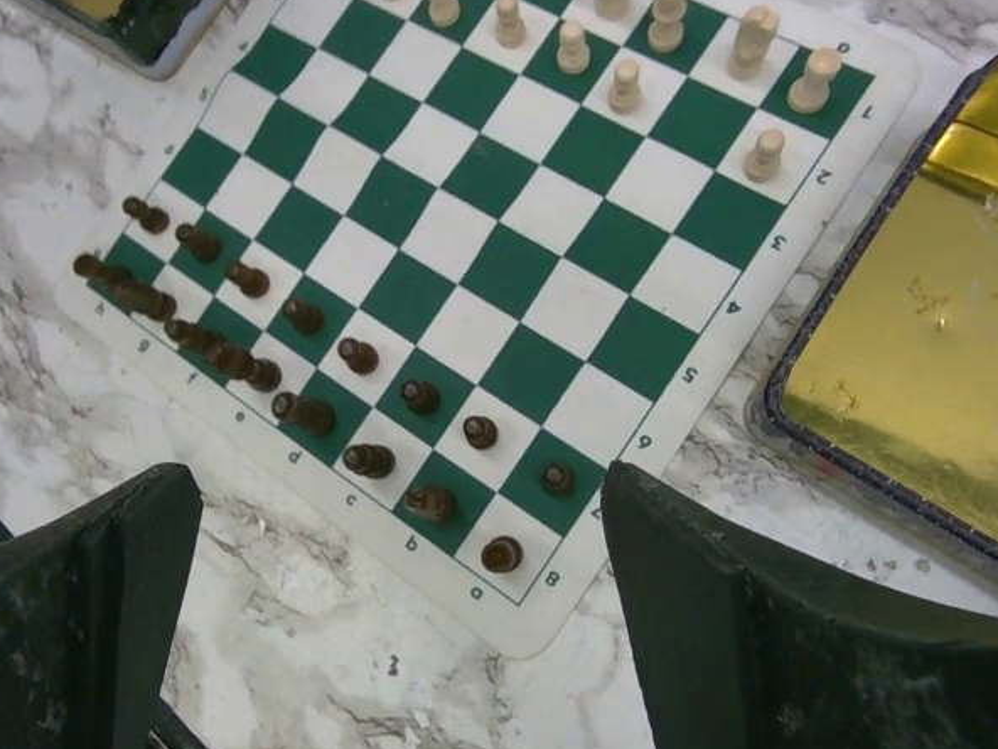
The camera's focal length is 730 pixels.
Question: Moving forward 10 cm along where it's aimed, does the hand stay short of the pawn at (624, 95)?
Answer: yes

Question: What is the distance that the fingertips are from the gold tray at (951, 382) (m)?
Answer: 0.28 m

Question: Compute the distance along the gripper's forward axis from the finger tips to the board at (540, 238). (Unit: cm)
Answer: 20 cm

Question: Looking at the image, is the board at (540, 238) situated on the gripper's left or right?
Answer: right

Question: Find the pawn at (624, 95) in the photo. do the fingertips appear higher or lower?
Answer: lower

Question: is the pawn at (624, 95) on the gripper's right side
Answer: yes

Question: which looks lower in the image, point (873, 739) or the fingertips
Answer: point (873, 739)

